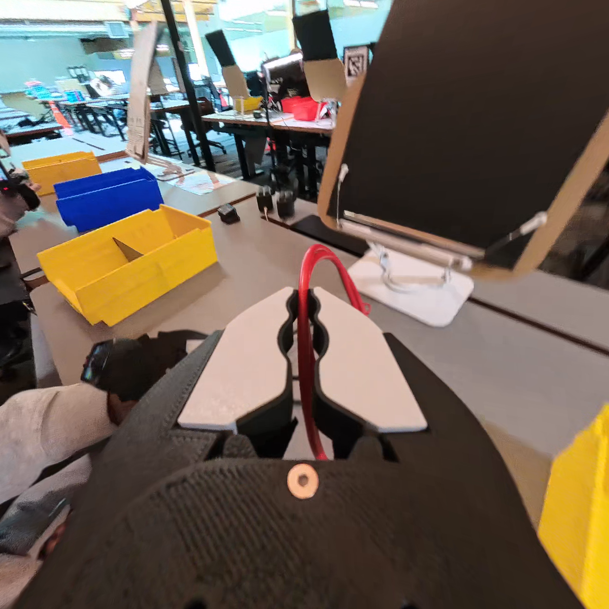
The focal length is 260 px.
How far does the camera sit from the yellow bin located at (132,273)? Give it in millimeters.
Looks like 475 millimeters.

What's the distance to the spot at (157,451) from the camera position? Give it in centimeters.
Roughly 5.8 centimeters.

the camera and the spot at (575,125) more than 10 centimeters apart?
Yes

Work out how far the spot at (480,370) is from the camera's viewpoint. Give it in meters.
About 0.373 meters.

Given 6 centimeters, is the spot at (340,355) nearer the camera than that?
No

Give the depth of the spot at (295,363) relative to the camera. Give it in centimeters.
I'd estimate 40.8 centimeters.

